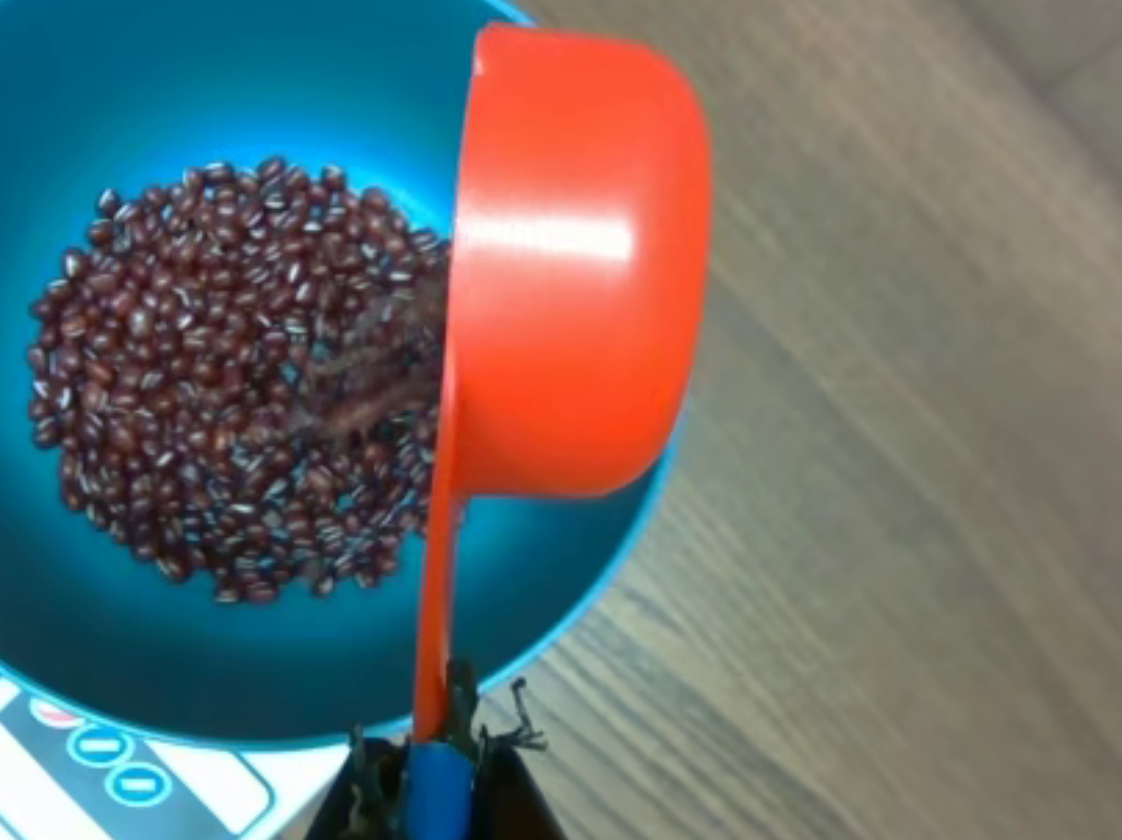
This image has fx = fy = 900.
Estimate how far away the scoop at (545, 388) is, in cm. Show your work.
True size ~ 2.9 cm
Edges: (445, 380), (680, 401)
Apparent size = sqrt((680 - 445)**2 + (401 - 380)**2) = 236 px
Depth = focal length * true size / apparent size = 900 * 2.9 / 236 = 11.1 cm
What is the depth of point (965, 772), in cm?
29.8
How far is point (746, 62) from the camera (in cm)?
32.5
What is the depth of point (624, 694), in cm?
28.1
